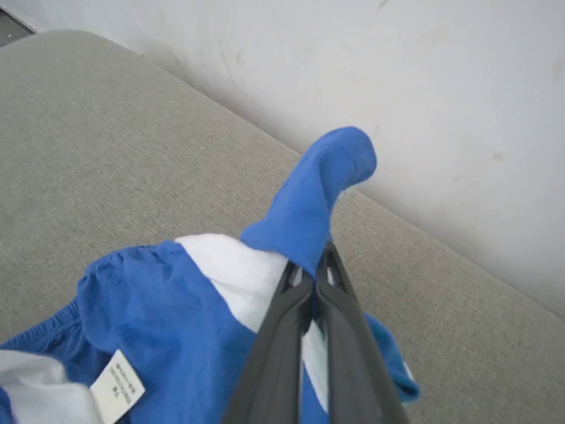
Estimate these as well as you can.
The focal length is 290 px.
Query: What depth would a depth sensor at the camera report for the point at (113, 178) (cm)? Just the number.
Result: 31.2
Query: Which is closest to the camera between the point at (444, 189) and the point at (149, 72)?
Result: point at (444, 189)
Query: Range to the point at (22, 303) (cm)? Just the number.
Result: 23.3
Query: How much distance separates the camera from the point at (108, 206) (cm)? Just the number.
Result: 28.9
Query: How far would I have to move to get from the point at (108, 206) to the point at (149, 72) in a straight line (cm)? Just the number.
Result: 25.4
